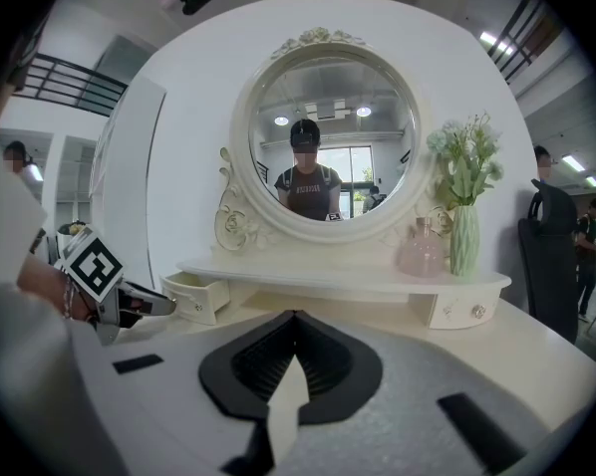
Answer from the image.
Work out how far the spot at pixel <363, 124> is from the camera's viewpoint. Looks like 12.7 inches.
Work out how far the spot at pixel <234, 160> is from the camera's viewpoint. Looks like 14.5 inches.
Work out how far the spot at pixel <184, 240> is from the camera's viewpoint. Looks like 20.9 inches.
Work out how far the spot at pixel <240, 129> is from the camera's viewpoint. Looks like 14.2 inches.
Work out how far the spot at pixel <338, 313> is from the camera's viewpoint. Looks like 11.3 inches.
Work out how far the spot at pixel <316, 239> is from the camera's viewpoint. Looks like 13.1 inches.
